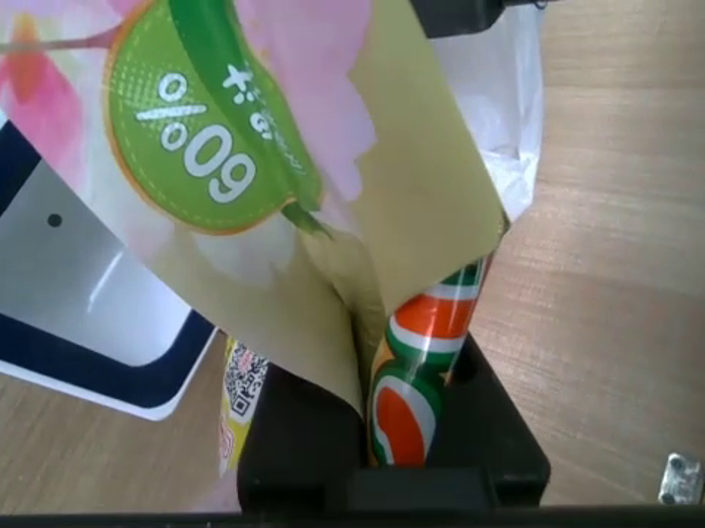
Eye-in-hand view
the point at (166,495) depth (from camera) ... 27.3 centimeters
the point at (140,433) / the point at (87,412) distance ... 3.3 centimeters
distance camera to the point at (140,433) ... 25.3 centimeters
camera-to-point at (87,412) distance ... 23.0 centimeters
